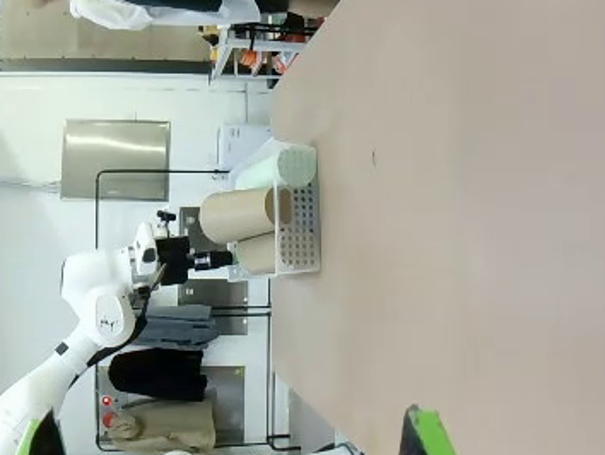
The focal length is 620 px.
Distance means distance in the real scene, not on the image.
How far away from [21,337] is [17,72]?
6.019 feet

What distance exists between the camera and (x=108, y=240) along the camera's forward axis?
4.024 m

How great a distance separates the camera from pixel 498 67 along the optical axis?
45.9cm

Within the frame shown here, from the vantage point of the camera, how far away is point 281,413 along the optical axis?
4.289 meters

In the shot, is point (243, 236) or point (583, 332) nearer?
point (583, 332)

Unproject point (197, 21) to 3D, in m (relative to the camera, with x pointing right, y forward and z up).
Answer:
(-0.410, 2.393, 0.835)

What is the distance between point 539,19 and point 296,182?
564 mm

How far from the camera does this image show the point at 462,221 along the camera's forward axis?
0.520m

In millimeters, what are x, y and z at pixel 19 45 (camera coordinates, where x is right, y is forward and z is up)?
(-1992, 3990, 1322)

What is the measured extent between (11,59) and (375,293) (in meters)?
4.056

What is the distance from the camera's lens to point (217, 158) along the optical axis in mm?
4225

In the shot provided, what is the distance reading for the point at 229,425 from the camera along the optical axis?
165.23 inches

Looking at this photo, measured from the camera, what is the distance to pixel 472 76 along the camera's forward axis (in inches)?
19.57

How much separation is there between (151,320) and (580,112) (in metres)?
3.759

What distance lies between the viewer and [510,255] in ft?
1.478

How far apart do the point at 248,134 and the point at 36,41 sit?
5.524 ft

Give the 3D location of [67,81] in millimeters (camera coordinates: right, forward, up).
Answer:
(-1605, 4001, 1023)

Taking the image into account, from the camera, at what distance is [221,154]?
4127 millimetres

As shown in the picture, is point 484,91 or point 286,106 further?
point 286,106

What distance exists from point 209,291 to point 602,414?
393.5 cm

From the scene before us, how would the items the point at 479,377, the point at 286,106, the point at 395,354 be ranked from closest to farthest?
the point at 479,377 < the point at 395,354 < the point at 286,106

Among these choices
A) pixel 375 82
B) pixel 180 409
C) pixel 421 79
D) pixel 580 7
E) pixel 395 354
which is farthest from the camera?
pixel 180 409

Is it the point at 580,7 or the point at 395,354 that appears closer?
the point at 580,7
